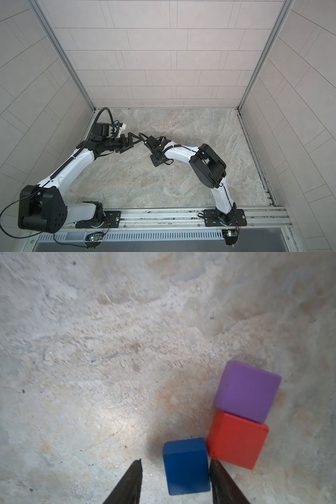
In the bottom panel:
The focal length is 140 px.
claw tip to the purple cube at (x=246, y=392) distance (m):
0.066
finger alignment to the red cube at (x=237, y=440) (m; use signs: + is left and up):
-0.041, 0.019
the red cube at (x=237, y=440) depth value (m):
0.090
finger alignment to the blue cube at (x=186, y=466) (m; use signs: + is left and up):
-0.008, 0.001
